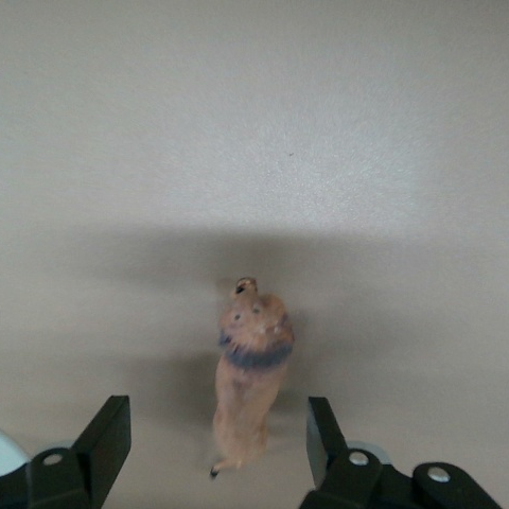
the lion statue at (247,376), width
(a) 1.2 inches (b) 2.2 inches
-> a
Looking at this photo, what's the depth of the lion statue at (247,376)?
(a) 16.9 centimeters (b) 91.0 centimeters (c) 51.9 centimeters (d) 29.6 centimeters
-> a
